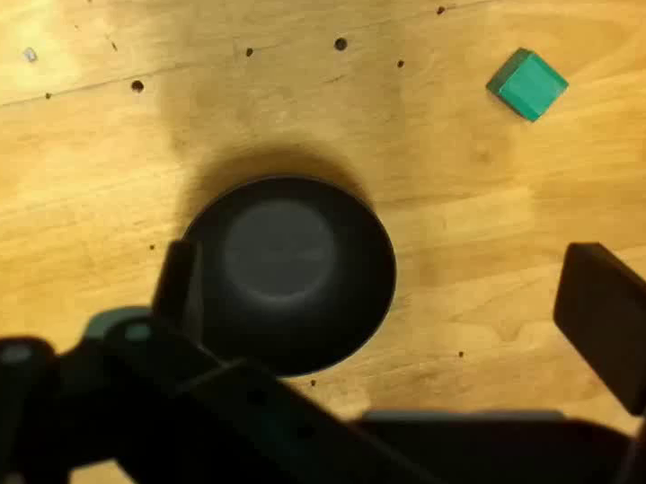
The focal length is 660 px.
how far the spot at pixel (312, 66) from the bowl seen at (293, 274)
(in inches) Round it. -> Close to 6 inches.
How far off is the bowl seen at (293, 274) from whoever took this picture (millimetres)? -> Looks like 504 millimetres.
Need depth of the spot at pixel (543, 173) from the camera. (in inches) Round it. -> Close to 20 inches.
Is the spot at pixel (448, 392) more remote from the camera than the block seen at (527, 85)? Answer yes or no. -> Yes.
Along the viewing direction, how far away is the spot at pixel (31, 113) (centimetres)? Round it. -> 44 centimetres or so.
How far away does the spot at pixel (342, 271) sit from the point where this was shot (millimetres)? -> About 499 millimetres.
